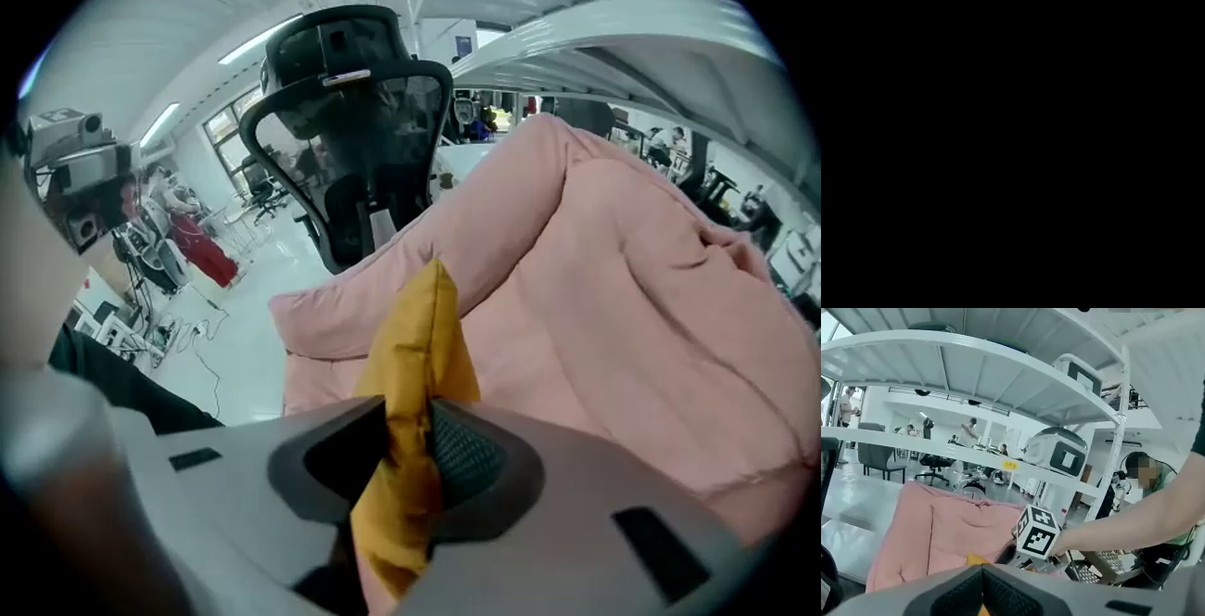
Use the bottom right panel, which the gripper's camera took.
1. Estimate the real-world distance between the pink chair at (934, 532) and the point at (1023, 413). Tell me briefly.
Best guess: 106.9cm.
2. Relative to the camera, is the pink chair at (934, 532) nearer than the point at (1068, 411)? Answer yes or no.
yes
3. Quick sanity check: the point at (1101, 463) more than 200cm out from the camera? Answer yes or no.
yes
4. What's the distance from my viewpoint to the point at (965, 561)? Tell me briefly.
About 42.3cm.
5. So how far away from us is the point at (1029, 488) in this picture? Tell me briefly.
Depth: 354.9cm.
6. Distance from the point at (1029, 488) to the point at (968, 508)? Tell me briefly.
Just about 315.7cm.
